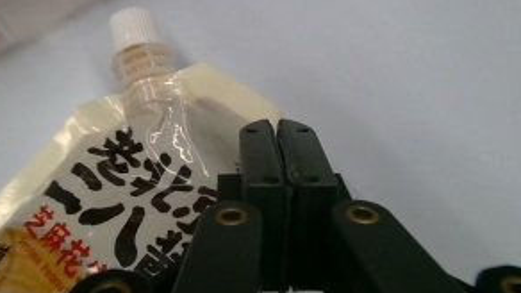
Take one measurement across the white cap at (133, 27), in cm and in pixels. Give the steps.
Physical size ~ 1.3 cm
Opposite edges: (128, 7), (137, 43)
Size in pixels = sqrt((137 - 128)**2 + (43 - 7)**2) = 37 px
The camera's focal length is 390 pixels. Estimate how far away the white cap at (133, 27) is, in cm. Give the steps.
Depth = focal length * physical size / size in pixels = 390 * 1.3 / 37 = 13.7 cm
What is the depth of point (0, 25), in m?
0.148
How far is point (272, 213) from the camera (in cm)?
7.8
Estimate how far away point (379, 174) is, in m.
0.139
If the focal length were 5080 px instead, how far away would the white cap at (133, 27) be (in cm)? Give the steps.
Depth = focal length * physical size / size in pixels = 5080 * 1.3 / 37 = 178.5 cm
